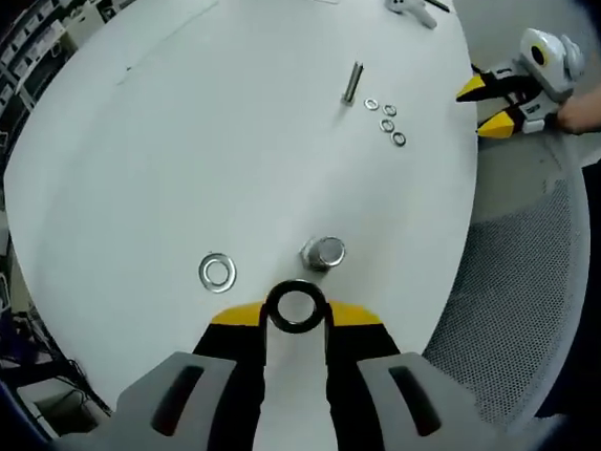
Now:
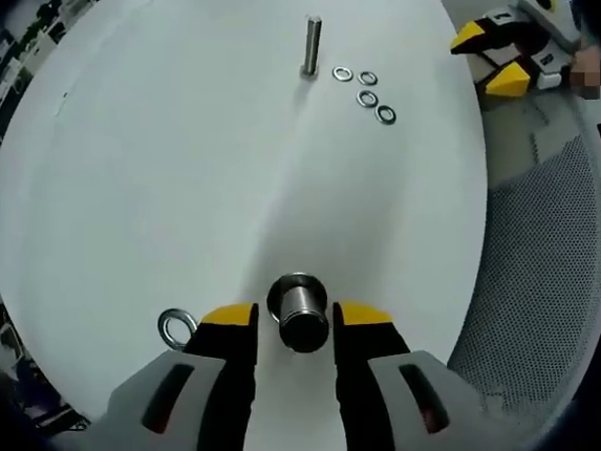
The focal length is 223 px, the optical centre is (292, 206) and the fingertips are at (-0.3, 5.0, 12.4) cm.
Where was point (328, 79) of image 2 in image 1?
[360, 107]
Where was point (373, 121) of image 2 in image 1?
[389, 143]
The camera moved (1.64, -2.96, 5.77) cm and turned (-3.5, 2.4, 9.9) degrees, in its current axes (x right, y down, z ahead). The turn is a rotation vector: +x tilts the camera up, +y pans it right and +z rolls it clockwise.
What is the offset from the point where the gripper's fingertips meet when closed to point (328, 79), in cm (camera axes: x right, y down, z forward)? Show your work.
Match in image 1: (360, 107)
Lens distortion: too large to triangulate
Depth ≈ 17.2 cm
Right of the camera ≈ 3.2 cm
Down from the camera ≈ -11.2 cm
From the fingertips = (right, down, depth) - fingertips = (3.2, -11.2, 17.2) - (-0.3, 5.0, 12.4) = (3.5, -16.2, 4.8) cm
Would closing now pinch that exact spot? no
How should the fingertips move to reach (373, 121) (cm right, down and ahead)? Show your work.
Match in image 1: (389, 143)
Lens distortion: too large to triangulate
Depth ≈ 16.4 cm
Right of the camera ≈ 6.7 cm
Down from the camera ≈ -6.9 cm
From the fingertips = (right, down, depth) - fingertips = (6.7, -6.9, 16.4) - (-0.3, 5.0, 12.4) = (7.0, -11.9, 4.0) cm
Would closing now pinch that exact spot? no
